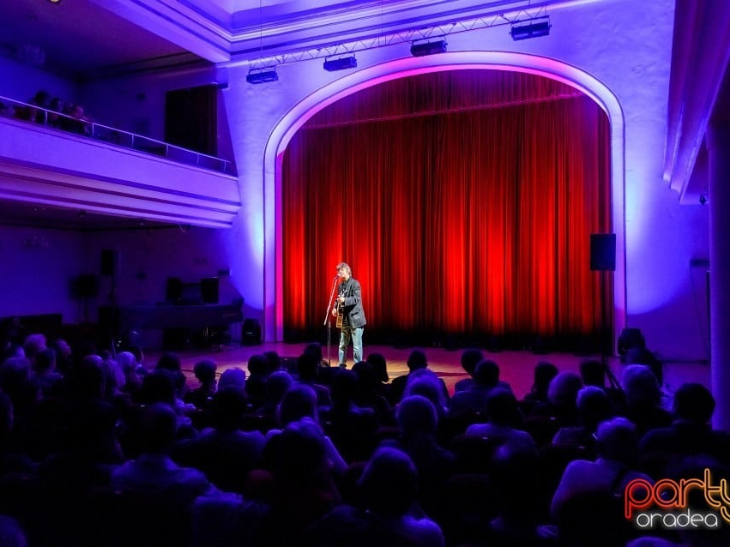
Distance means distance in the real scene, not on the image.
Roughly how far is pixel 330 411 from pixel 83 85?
14281 mm

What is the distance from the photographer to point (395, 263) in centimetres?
1269

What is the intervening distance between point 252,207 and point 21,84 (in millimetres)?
5930

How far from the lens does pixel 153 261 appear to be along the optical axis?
14.8 metres

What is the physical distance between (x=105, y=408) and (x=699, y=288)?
945 cm

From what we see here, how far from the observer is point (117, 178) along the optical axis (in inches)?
416

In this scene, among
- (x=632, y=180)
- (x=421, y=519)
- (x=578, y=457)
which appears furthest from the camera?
(x=632, y=180)

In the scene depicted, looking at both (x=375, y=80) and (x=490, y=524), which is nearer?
(x=490, y=524)

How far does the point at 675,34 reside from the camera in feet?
13.9

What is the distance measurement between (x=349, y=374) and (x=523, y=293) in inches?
329

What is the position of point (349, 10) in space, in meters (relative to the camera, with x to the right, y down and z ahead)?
(-0.29, -4.99, 11.85)

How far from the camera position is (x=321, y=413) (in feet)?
13.3

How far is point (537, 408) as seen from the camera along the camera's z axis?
4132 millimetres

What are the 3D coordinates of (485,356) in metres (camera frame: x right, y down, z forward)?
(2.15, 1.47, 11.14)

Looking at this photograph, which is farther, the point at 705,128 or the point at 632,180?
the point at 632,180

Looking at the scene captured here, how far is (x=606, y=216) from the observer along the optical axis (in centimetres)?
1089

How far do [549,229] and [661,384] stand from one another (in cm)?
495

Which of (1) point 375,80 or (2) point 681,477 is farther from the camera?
(1) point 375,80

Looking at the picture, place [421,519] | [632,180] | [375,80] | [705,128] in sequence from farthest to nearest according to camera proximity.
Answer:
1. [375,80]
2. [632,180]
3. [705,128]
4. [421,519]

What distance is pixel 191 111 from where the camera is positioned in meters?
14.0

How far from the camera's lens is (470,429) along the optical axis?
337 cm

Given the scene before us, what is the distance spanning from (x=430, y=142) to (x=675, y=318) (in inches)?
214

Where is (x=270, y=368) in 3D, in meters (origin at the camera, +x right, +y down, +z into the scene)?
(-0.82, 0.83, 5.44)
